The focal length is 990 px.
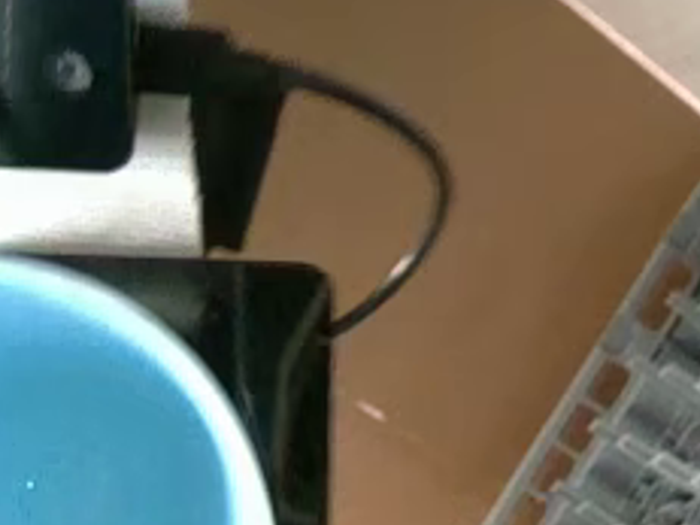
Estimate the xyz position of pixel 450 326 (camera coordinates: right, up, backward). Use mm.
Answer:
(93, -58, -896)

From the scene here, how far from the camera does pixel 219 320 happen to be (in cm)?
23.1

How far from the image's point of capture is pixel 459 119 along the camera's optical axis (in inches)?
35.12

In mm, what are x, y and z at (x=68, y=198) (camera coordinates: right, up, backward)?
(-64, 14, -249)

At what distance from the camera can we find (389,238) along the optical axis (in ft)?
2.913

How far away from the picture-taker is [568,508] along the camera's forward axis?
0.715 m

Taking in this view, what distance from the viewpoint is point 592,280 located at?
91.2 cm

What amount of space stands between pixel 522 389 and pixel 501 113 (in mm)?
254

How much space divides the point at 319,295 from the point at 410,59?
68.6 centimetres

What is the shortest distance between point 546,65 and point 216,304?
2.386ft

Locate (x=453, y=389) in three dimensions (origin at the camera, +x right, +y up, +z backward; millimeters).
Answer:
(96, -117, -898)

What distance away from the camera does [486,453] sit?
90.3cm

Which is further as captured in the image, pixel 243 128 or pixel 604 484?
pixel 604 484

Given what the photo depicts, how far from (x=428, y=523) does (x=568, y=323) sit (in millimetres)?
228

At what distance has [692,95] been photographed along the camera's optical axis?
91.0cm

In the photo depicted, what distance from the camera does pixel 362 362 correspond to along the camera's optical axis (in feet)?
2.909

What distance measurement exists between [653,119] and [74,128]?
0.774 m

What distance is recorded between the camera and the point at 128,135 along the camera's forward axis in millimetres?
237

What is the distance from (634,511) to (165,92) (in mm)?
572
